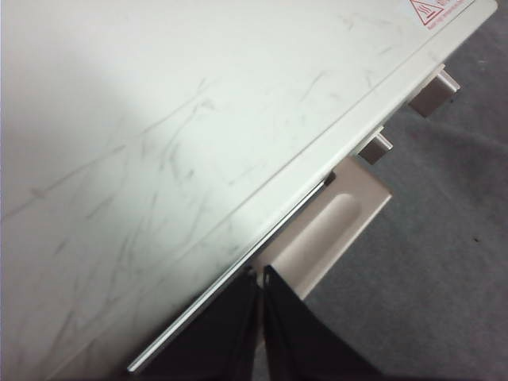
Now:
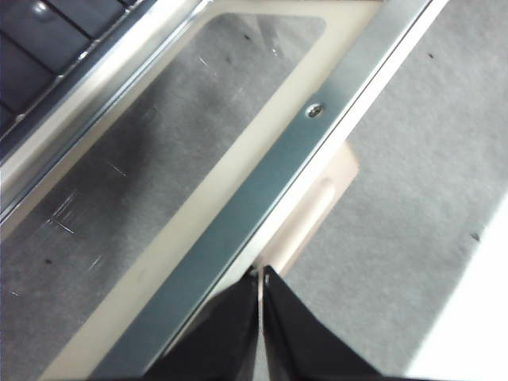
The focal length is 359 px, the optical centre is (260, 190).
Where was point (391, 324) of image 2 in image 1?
out of view
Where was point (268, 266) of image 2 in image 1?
on the gripper
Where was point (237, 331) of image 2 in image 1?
on the gripper
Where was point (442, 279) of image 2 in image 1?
out of view
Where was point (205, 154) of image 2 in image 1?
hidden
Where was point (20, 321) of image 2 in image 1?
out of view
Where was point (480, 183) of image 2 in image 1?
out of view
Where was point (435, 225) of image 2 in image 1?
out of view
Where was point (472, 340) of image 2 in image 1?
out of view
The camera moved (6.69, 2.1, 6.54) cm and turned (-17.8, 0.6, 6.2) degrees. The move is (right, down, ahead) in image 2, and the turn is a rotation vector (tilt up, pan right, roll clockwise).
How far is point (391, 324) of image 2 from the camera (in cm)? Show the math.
Same point in image 1: out of view, so can't triangulate
Depth by eye ≈ 28.5 cm
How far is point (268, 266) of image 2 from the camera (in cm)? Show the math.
Same point in image 1: it moves with the camera, so can't triangulate
Depth by eye ≈ 11.9 cm
